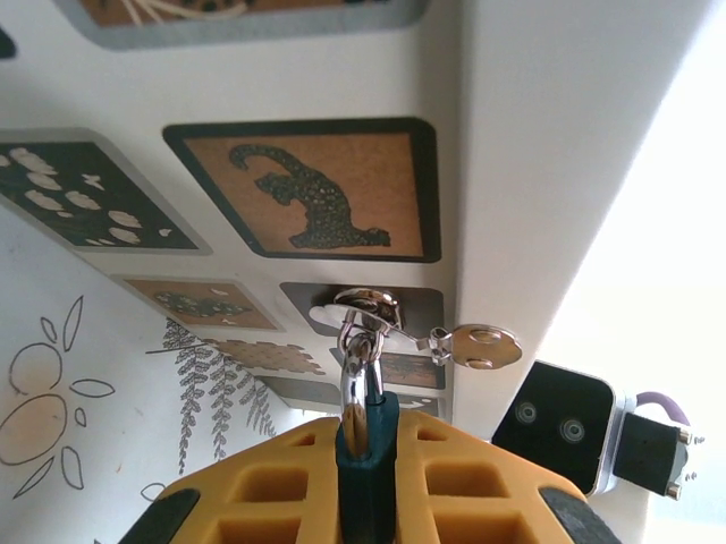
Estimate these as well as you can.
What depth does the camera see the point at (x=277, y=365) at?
14.4 cm
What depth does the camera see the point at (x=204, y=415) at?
12.6 cm
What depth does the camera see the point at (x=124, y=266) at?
8.8 cm
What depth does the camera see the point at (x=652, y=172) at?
61.6 cm
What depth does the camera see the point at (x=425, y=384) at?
12.3 cm
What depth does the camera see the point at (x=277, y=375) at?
15.5 cm
